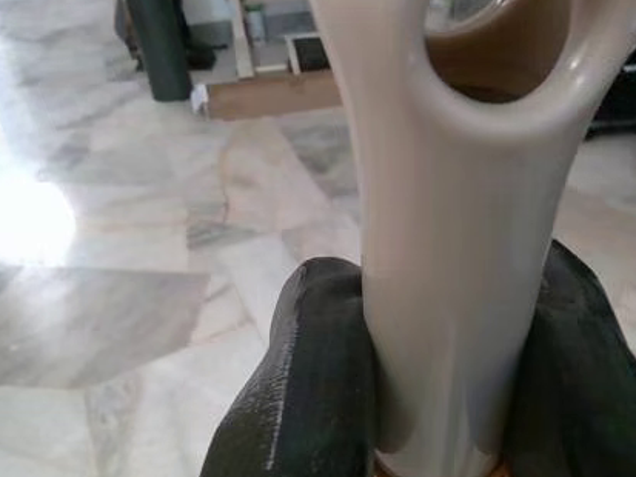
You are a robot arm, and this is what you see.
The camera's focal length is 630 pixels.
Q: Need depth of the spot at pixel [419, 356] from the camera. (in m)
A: ~0.071 meters
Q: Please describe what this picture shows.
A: A glossy, pale cylindrical object with a rounded opening near its top is held between two black gripper fingers above a shiny, marble-patterned floor, with a dark green cylinder and assorted items in the background.
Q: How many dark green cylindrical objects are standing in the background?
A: One.
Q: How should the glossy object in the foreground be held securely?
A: It should be gripped firmly around its smooth cylindrical section, below the opening.
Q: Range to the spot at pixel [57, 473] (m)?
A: ~0.959 meters
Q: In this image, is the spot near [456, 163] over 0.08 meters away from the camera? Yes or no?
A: No
